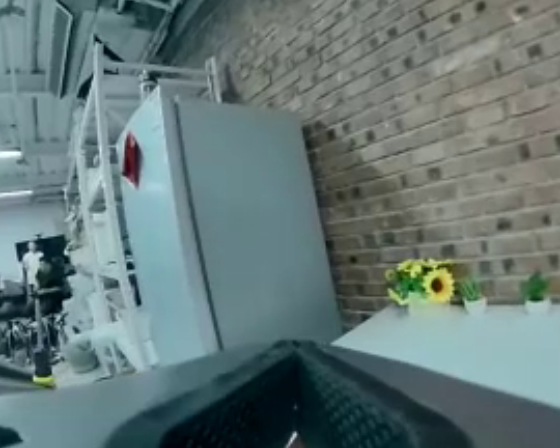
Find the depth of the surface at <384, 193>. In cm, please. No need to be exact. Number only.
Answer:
98
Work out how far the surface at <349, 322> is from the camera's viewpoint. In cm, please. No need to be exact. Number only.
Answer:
119
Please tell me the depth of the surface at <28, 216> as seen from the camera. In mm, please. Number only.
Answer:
4585
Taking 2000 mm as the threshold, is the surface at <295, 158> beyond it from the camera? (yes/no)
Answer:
No.
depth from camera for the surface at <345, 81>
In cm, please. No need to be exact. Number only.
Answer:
102
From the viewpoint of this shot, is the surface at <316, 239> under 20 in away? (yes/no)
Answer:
No.
